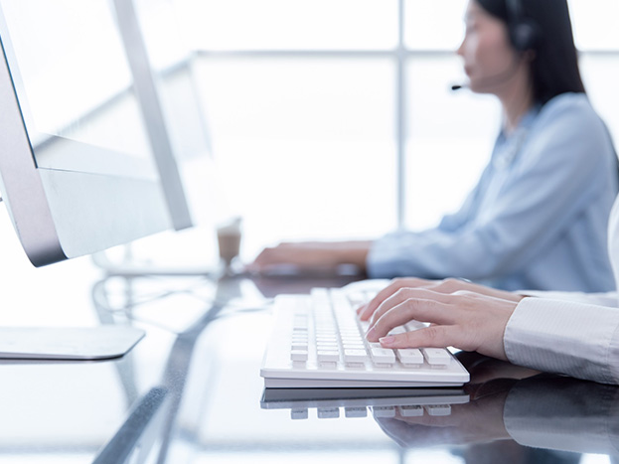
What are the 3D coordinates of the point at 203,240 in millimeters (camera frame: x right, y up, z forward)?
(-510, -43, 2978)

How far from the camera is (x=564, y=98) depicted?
1312mm

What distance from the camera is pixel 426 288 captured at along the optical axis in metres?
0.66

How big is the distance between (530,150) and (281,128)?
7.73 ft

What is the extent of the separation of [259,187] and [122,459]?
3.29m

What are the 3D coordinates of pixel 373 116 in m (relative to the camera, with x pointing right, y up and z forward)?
(0.36, 0.65, 3.51)

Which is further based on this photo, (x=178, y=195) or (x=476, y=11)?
(x=476, y=11)

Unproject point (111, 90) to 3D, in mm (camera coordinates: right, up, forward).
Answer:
(-244, 174, 766)

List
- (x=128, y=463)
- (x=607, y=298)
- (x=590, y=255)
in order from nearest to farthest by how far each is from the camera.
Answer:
(x=128, y=463) → (x=607, y=298) → (x=590, y=255)

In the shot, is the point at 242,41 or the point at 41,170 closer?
the point at 41,170

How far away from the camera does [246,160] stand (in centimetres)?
358

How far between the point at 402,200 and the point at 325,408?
2643 millimetres

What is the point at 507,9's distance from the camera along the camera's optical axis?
1422mm

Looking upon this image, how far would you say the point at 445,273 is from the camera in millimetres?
1275

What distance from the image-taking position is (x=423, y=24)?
3.17 metres

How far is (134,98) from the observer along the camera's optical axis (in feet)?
2.87

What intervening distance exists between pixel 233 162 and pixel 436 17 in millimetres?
1359

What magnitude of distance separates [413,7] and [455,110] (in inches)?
26.7

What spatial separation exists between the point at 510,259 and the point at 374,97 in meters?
2.35

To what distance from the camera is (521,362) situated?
571 mm

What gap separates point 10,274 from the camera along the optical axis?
84cm

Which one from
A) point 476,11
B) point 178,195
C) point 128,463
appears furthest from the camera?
point 476,11

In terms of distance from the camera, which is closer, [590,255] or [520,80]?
[590,255]
